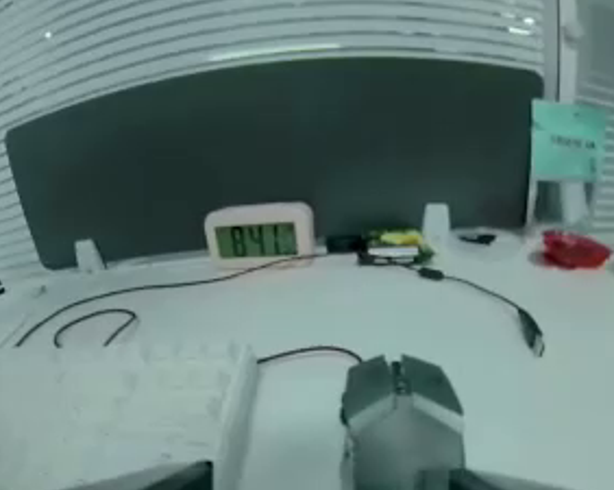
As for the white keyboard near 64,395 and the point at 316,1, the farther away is the point at 316,1.
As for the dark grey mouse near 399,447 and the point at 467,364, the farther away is the point at 467,364.
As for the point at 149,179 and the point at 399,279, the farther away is the point at 149,179.
